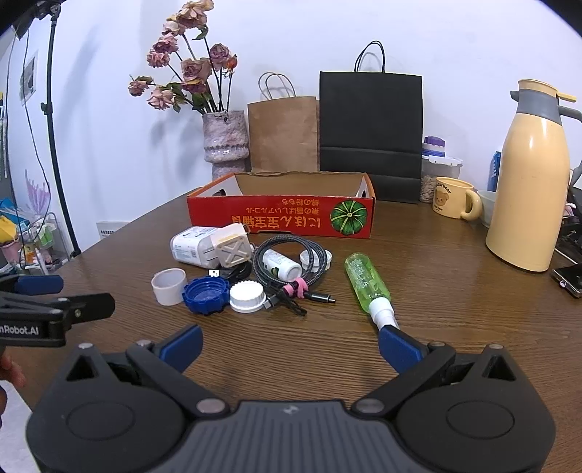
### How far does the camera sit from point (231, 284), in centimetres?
approx. 33.1 cm

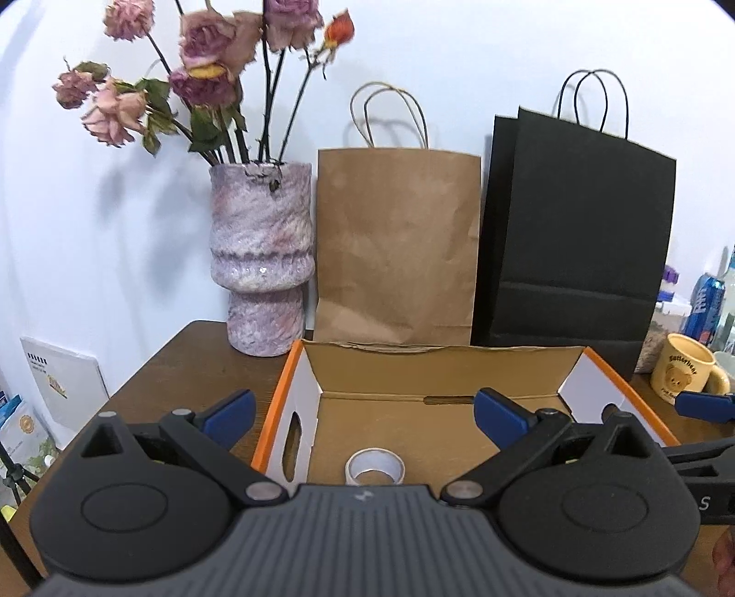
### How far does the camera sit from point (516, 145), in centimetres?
approx. 31.8 cm

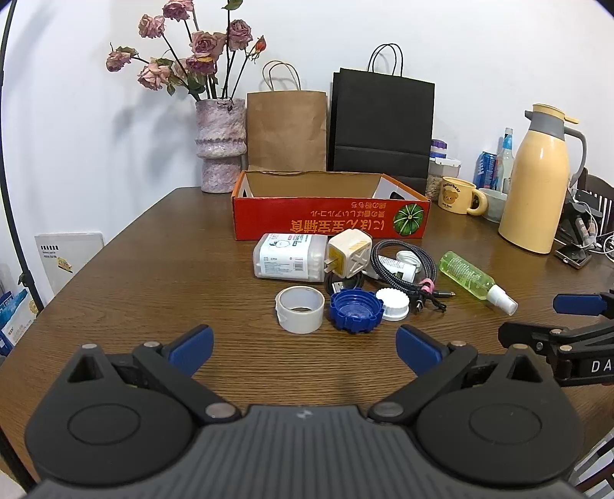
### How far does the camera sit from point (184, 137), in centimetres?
approx. 72.8 cm

